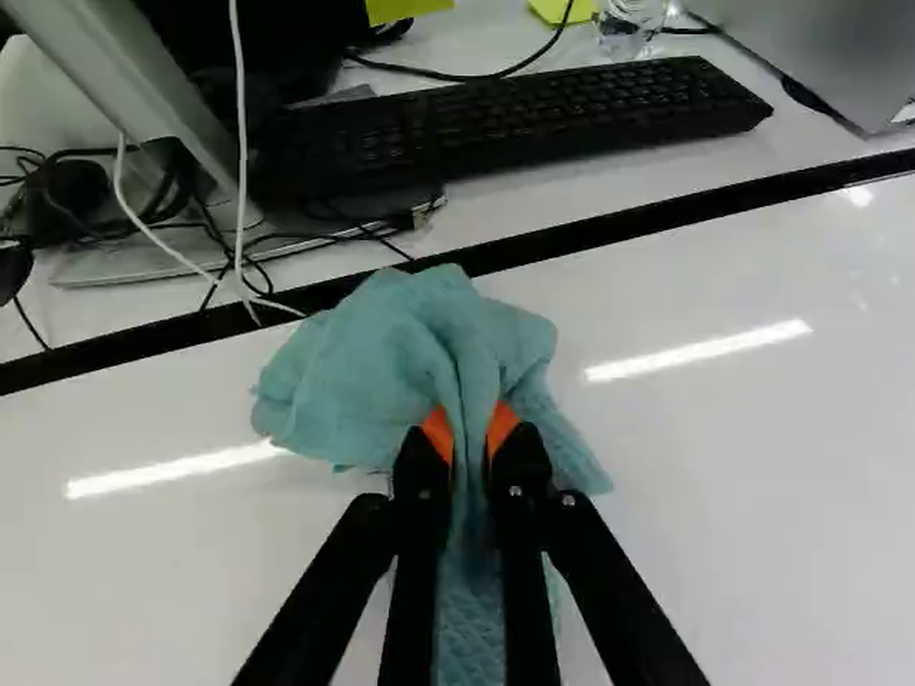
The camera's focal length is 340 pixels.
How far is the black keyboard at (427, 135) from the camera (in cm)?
30.1
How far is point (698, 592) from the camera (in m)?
0.166
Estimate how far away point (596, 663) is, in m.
0.157
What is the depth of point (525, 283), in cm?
25.8
